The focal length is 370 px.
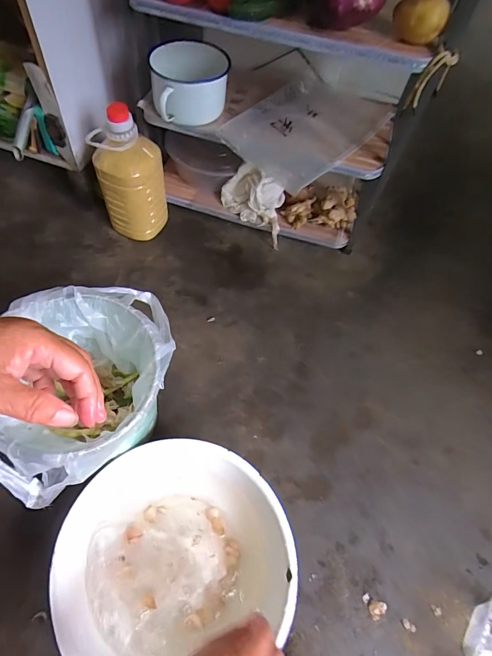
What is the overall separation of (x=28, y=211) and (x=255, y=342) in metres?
0.596

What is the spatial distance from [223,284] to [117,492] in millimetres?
442

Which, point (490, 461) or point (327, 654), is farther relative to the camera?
point (490, 461)

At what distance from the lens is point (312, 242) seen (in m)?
0.835

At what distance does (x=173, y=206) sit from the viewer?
845 mm

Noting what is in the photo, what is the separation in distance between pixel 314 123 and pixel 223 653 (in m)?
0.794

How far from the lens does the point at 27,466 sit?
0.404 metres

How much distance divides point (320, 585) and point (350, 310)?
0.485 metres

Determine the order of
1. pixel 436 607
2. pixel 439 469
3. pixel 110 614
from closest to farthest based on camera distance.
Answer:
pixel 110 614 < pixel 436 607 < pixel 439 469

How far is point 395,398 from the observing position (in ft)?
2.298

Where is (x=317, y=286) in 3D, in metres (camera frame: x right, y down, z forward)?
(0.145, -0.087, 0.800)

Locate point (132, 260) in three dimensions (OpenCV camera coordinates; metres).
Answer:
(-0.250, -0.146, 0.796)

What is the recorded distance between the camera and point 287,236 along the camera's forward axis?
2.728 ft

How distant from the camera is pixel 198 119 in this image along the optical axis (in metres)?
0.680

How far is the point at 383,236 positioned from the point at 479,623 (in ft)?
2.382

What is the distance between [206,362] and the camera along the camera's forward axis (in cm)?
69.7

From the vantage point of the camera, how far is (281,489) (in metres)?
0.603

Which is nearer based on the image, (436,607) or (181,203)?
(436,607)

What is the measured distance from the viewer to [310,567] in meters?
0.551

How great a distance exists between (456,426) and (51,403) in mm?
688

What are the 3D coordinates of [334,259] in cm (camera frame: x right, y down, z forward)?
(18.8, -14.8, 83.2)

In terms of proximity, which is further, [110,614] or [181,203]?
[181,203]

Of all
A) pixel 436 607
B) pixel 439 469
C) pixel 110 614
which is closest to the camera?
pixel 110 614
